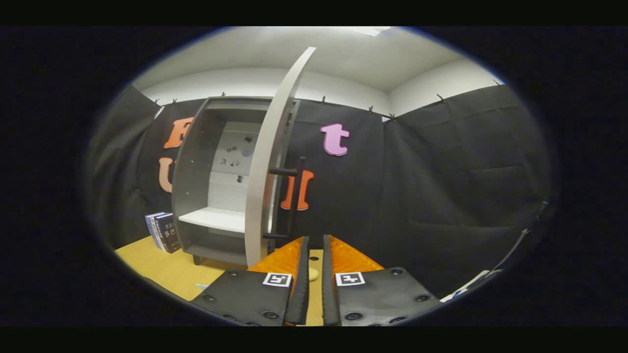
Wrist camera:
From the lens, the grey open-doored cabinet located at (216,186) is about 74.1 centimeters away.
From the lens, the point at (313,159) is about 101.1 centimeters away.
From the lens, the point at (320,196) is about 100.2 centimeters away.
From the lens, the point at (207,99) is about 48.1 centimeters away.
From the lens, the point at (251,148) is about 79.1 centimeters away.
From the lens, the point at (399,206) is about 95.3 centimeters away.
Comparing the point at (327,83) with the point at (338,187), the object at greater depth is the point at (327,83).
